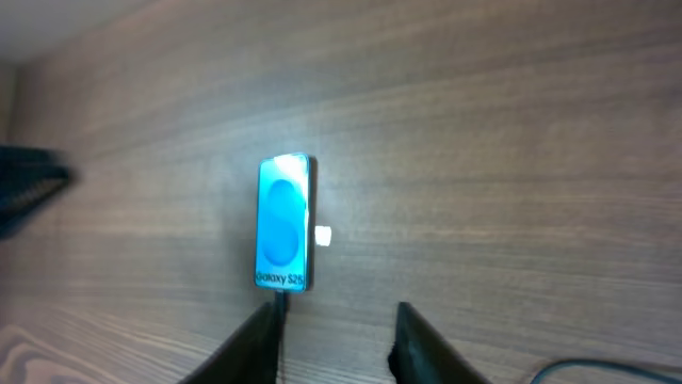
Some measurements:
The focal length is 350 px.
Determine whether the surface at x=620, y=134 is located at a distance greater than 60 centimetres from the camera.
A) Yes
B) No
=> B) No
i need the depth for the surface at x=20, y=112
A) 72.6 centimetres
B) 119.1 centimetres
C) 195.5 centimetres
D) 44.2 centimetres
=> A) 72.6 centimetres
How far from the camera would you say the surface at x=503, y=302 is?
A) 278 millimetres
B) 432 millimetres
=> A) 278 millimetres
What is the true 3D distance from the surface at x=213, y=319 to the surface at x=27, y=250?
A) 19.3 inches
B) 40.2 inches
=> A) 19.3 inches
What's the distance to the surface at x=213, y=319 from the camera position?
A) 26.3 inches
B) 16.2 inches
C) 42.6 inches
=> B) 16.2 inches
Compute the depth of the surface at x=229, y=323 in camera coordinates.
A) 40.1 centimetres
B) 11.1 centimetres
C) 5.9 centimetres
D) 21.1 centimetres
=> A) 40.1 centimetres
